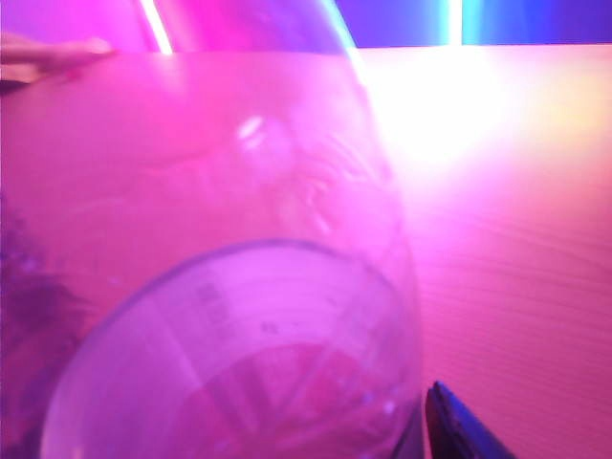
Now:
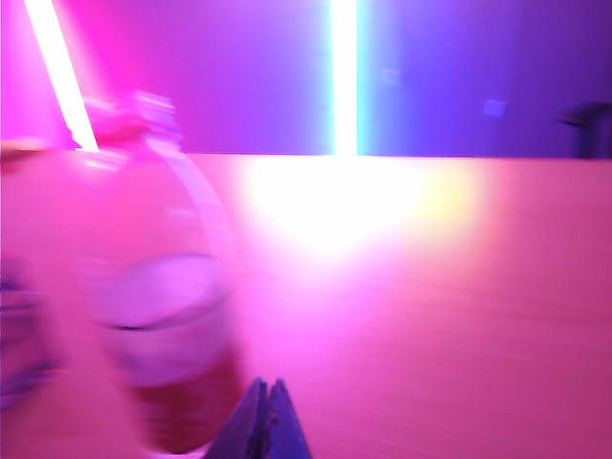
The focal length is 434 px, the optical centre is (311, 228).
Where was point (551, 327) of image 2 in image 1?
out of view
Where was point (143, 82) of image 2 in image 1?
out of view
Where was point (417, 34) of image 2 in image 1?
out of view
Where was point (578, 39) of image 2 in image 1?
out of view
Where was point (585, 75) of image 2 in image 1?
out of view
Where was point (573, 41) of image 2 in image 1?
out of view
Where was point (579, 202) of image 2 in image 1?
out of view
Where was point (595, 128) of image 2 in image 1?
out of view
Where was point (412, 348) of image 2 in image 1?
out of view
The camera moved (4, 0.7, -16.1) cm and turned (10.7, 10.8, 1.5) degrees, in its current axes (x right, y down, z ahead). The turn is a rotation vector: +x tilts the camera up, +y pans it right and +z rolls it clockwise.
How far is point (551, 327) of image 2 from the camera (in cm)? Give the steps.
Same point in image 1: out of view, so can't triangulate
Depth by eye ~ 35.4 cm
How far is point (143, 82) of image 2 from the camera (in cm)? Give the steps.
Same point in image 1: out of view, so can't triangulate
Depth by eye ~ 228.0 cm
